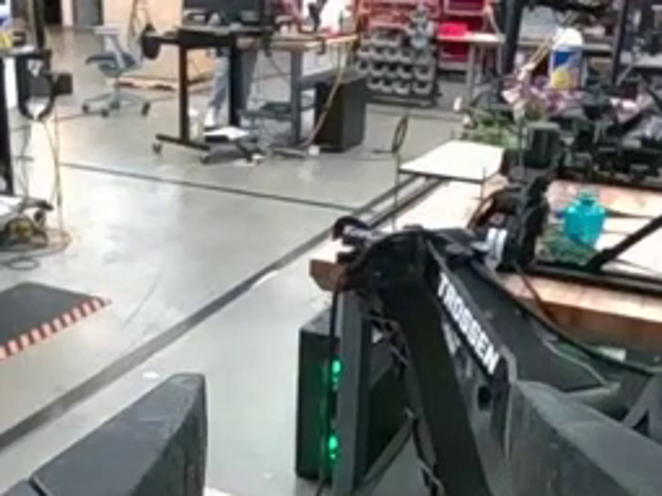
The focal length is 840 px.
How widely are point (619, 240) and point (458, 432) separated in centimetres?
130.4

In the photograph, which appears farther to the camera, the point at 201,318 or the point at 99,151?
the point at 99,151

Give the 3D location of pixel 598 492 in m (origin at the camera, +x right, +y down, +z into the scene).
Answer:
(0.026, 0.024, 0.081)

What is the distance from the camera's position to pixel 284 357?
313.6 centimetres

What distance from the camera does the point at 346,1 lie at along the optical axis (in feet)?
17.945

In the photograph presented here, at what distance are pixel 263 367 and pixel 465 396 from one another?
247.1 centimetres

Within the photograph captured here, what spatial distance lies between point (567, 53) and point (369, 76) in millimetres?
2826

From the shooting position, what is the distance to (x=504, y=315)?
1.981ft

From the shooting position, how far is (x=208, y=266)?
4.014m

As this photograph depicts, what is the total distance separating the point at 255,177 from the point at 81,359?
265.9 centimetres

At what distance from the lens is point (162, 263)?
13.209ft

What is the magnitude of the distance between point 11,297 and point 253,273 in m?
1.083

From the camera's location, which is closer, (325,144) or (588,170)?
(588,170)

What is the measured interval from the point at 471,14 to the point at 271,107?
59.36 inches

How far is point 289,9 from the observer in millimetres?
5504

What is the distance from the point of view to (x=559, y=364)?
563 millimetres

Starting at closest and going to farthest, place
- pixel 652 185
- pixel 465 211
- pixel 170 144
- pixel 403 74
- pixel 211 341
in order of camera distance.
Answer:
pixel 465 211, pixel 652 185, pixel 211 341, pixel 403 74, pixel 170 144

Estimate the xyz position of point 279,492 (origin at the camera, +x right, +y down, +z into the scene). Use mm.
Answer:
(-149, 686, 2337)

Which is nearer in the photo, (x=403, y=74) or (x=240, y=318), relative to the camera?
(x=240, y=318)

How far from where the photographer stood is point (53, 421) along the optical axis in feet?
8.686

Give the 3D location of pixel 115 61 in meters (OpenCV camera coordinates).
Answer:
(-1.508, -1.299, 5.841)

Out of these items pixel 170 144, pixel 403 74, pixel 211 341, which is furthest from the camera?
pixel 170 144

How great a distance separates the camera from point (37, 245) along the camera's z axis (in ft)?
13.733
